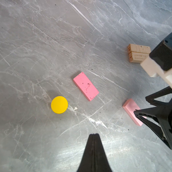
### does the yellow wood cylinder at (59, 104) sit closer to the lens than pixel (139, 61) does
Yes.

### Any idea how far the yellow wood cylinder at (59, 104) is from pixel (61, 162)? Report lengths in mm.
107 mm.

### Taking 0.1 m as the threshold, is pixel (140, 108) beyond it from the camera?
Yes.

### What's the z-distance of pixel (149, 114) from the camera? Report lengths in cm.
14.8 cm.

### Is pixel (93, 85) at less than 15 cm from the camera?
No.

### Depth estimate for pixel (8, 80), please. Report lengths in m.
0.205 m.

